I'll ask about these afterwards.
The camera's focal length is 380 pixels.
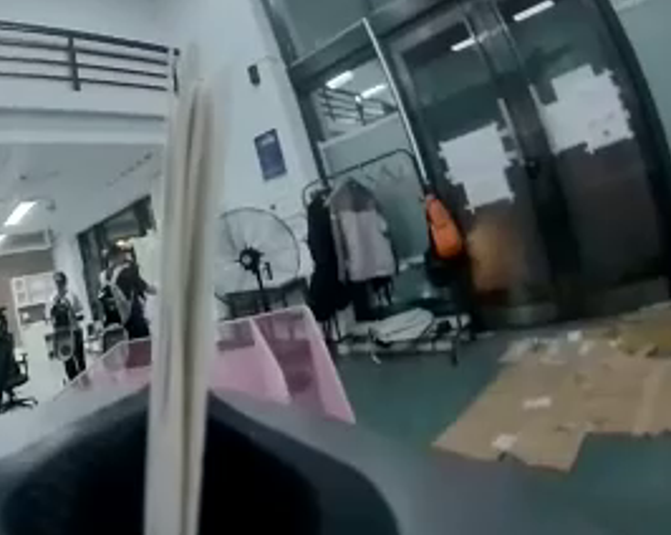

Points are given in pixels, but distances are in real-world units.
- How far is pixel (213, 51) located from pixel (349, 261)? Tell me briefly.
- Straight-line distance, pixel (213, 51) to pixel (349, 261): 2.66 m.
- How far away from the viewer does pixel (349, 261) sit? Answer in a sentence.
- From where the picture was taken, pixel (349, 261) is about 3.06 m away.
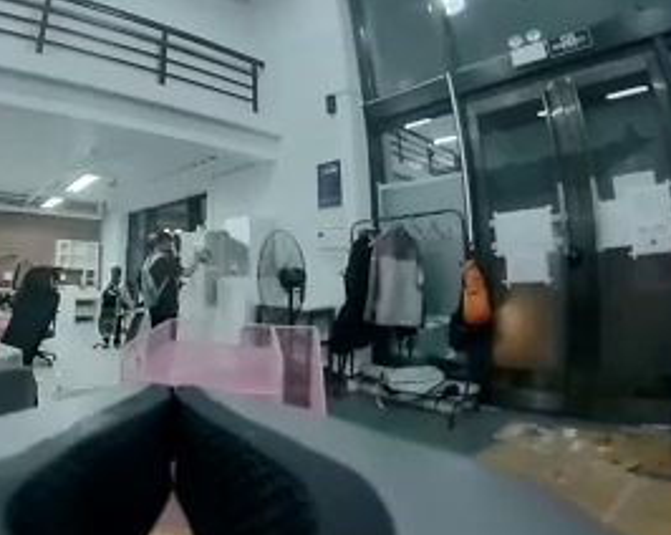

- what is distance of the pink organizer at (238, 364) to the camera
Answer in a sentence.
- Looking through the camera, the pink organizer at (238, 364) is about 0.77 m away.
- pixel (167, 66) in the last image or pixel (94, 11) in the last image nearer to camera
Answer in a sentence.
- Looking at pixel (167, 66) in the last image and pixel (94, 11) in the last image, the camera sits closer to pixel (94, 11) in the last image.
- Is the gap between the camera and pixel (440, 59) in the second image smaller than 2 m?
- No.
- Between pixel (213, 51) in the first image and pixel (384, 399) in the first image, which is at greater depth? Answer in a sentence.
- Given pixel (213, 51) in the first image and pixel (384, 399) in the first image, the farther one from the lens is pixel (213, 51) in the first image.
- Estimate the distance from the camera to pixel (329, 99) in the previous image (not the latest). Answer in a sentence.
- Pixel (329, 99) in the previous image (not the latest) is at a depth of 3.50 m.
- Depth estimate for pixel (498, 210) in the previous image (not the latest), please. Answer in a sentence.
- Pixel (498, 210) in the previous image (not the latest) lies at roughly 2.99 m from the camera.
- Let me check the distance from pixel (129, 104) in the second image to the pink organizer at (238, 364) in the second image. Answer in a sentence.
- Measured in 3D, the distance from pixel (129, 104) in the second image to the pink organizer at (238, 364) in the second image is 3.02 m.
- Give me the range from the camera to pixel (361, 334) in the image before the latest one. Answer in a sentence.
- Along the camera's viewing axis, pixel (361, 334) in the image before the latest one is 3.46 m out.
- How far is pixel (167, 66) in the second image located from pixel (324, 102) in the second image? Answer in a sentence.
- A straight line from pixel (167, 66) in the second image to pixel (324, 102) in the second image would be 1.70 m long.
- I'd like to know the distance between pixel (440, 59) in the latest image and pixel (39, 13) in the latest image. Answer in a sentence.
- Between pixel (440, 59) in the latest image and pixel (39, 13) in the latest image, the distance is 3.85 m.
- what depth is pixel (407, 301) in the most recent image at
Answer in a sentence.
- The picture puts pixel (407, 301) in the most recent image at a depth of 3.33 m.
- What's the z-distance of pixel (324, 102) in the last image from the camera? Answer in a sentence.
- The picture puts pixel (324, 102) in the last image at a depth of 3.80 m.
